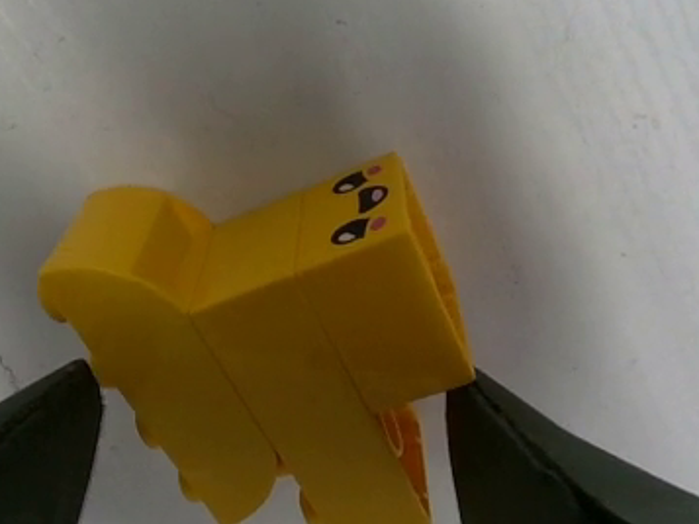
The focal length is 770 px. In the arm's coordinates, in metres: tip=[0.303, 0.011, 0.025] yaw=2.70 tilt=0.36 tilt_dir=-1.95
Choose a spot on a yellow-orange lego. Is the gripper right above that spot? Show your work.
Yellow-orange lego: at (271, 339)
Where the gripper would land: (271, 378)
Error right in the image ≈ 0.000 m
Error up in the image ≈ 0.020 m
Image right, in the arm's axes = (cos(yaw), sin(yaw)) = (cos(2.70), sin(2.70)) = (-0.904, 0.427)
Image up, in the arm's axes = (-sin(yaw), cos(yaw)) = (-0.427, -0.904)
Move = error right × image right + error up × image up = 0.000 × (-0.904, 0.427) + 0.020 × (-0.427, -0.904) = (-0.009, -0.018) m
Target = tip + move = (0.303, 0.011) + (-0.009, -0.018) = (0.294, -0.007) m
Length of the move = √((-0.009)² + (-0.018)²) = 0.02012 m
Lined up (within 0.02 m)? 0.02012 ≥ 0.02, so no
